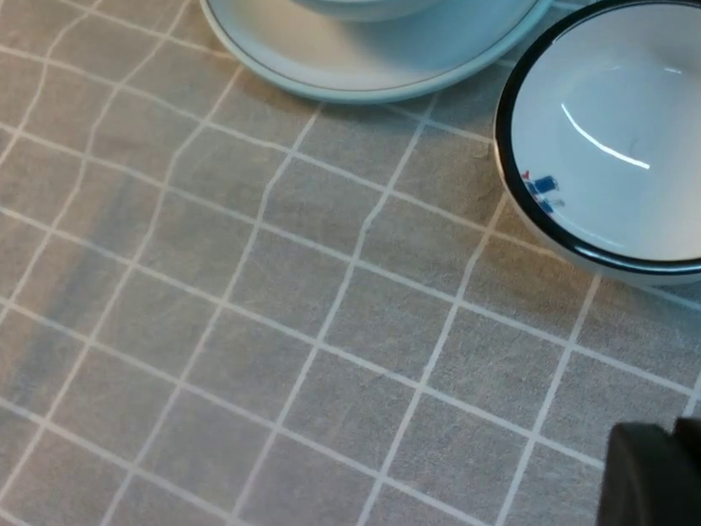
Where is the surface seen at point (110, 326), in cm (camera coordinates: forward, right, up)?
(35.0, -10.8, -2.9)

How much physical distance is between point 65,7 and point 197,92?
99mm

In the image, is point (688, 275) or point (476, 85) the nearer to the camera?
point (688, 275)

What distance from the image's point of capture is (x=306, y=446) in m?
0.313

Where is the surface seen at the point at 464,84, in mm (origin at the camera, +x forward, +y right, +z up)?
(352, 53, 82)

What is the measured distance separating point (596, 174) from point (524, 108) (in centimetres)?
4.0

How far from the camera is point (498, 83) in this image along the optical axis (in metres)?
0.349

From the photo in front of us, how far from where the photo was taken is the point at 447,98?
352mm

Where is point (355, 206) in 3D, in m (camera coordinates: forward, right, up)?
(0.343, 0.003, 0.025)

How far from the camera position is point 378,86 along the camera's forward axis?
0.347 meters

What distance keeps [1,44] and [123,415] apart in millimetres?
219

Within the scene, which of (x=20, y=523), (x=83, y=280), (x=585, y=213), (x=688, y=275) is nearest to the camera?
(x=688, y=275)

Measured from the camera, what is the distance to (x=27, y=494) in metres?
0.331

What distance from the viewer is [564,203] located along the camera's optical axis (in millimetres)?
288

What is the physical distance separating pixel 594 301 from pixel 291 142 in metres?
0.156

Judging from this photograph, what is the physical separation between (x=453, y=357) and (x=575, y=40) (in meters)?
0.134

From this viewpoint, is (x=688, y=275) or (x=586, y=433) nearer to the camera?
(x=688, y=275)

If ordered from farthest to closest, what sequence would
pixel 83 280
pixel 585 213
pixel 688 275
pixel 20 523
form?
pixel 83 280, pixel 20 523, pixel 585 213, pixel 688 275

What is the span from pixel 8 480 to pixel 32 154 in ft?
0.518

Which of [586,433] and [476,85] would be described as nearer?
[586,433]

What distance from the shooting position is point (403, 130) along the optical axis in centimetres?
35.1

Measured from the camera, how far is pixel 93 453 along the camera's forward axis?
331 mm

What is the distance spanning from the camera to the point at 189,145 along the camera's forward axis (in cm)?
37.3
